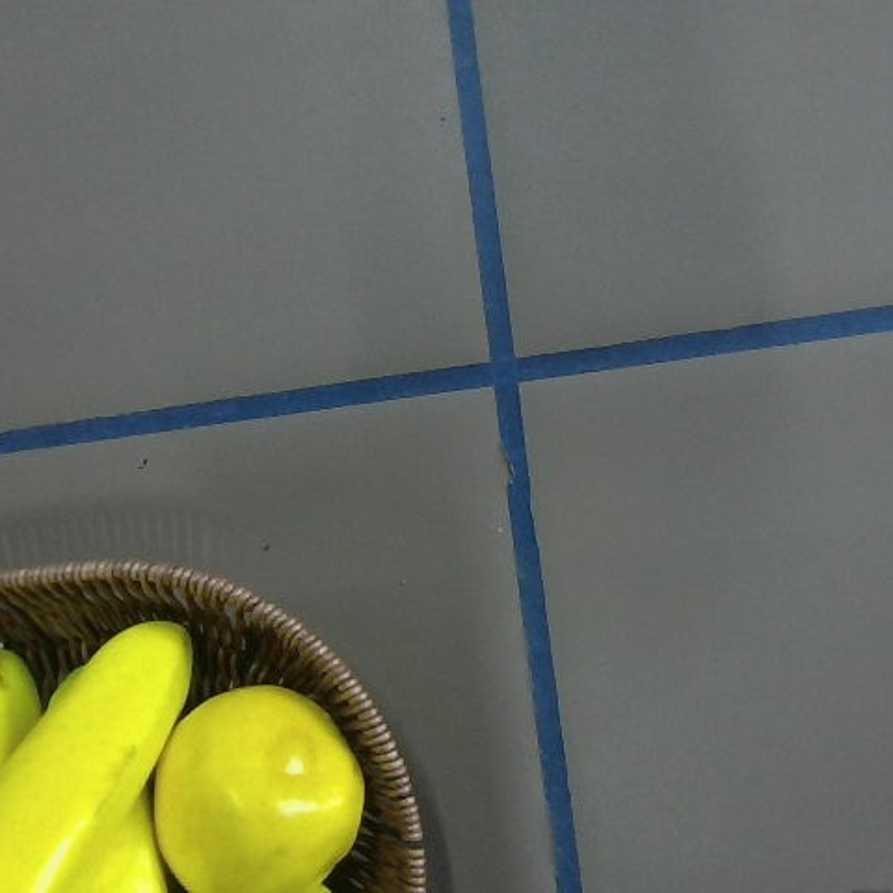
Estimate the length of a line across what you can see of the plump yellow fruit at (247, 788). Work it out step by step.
True size ≈ 7.1 cm
Endpoints: (155, 788), (363, 788)
Apparent size = 363 − 155 = 208 px
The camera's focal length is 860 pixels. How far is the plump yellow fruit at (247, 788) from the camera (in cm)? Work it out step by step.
Depth = focal length × true size ÷ apparent size = 860 × 7.1 ÷ 208 = 29.4 cm
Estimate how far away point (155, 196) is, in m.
0.371
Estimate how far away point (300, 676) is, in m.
0.337
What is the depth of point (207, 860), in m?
0.284
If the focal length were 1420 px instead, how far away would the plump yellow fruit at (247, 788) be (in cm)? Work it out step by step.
Depth = focal length × true size ÷ apparent size = 1420 × 7.1 ÷ 208 = 48.5 cm
